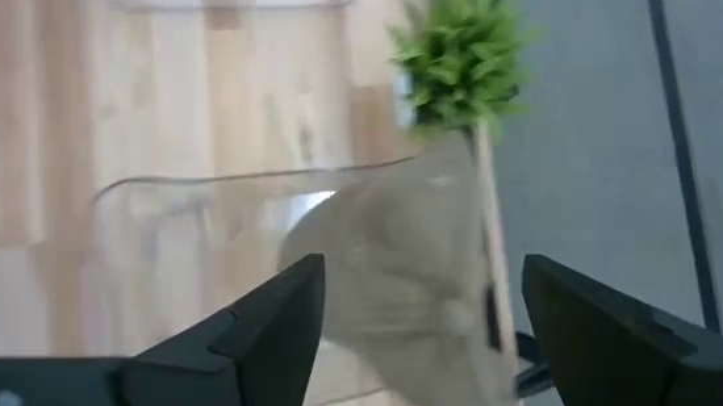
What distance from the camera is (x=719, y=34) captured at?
1.684 meters

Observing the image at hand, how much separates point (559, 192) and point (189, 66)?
4.423 ft

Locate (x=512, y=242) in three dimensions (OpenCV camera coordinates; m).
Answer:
(0.495, 0.130, 1.380)

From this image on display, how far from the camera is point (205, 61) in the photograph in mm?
385

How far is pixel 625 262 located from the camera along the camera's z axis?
4.841 feet

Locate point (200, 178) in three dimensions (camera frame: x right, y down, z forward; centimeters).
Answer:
(-13.8, -2.2, 37.6)

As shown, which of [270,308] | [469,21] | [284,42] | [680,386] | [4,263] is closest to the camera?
[680,386]

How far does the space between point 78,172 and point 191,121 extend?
0.315 ft

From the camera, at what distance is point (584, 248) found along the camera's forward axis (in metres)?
1.441

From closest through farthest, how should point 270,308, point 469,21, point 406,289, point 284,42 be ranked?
point 270,308
point 406,289
point 469,21
point 284,42

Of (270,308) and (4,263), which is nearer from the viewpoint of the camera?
(270,308)

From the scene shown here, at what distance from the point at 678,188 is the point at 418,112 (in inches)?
67.08

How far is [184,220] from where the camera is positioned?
1.212 ft

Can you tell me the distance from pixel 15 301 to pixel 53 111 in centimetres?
15.1

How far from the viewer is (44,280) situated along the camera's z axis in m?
0.343

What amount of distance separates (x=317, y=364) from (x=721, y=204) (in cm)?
190.9

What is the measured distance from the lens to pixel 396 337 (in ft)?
0.678

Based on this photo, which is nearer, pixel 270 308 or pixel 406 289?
pixel 270 308

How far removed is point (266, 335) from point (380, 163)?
35.3cm

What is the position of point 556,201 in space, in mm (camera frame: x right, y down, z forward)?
(672, -4, 1433)

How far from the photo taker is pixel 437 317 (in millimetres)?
196

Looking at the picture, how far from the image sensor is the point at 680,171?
157.0 cm

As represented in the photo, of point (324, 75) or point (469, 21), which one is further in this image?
point (324, 75)
